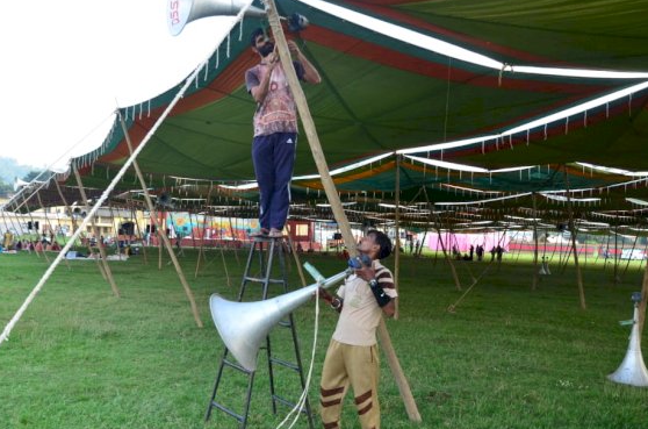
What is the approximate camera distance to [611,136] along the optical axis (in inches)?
297

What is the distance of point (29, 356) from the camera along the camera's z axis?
532cm

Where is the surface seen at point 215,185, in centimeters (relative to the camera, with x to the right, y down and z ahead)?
(-289, -77, 1437)

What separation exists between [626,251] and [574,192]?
40.7m

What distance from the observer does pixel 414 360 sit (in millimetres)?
5697

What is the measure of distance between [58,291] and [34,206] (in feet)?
54.2

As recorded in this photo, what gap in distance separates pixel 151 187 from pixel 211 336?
8.37m

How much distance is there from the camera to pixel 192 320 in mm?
7814

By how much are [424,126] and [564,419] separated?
4.08m

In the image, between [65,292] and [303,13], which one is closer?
[303,13]

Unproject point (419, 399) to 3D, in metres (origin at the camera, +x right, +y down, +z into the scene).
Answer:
(0.77, 1.49, 4.44)

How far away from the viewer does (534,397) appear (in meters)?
4.58

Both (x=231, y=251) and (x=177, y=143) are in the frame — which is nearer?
(x=177, y=143)

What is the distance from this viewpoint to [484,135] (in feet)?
25.2

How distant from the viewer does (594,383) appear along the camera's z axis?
518 centimetres

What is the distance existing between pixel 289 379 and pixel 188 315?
3781 mm

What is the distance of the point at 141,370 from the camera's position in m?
5.02

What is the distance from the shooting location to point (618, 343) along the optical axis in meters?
7.25

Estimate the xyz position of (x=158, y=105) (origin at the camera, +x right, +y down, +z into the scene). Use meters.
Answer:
(-1.96, -1.29, 6.39)

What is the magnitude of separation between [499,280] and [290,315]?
51.9 ft

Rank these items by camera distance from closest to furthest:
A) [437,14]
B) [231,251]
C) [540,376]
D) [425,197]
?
[437,14]
[540,376]
[425,197]
[231,251]

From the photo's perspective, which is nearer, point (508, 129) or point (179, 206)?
point (508, 129)

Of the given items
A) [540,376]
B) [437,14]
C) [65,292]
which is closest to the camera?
[437,14]
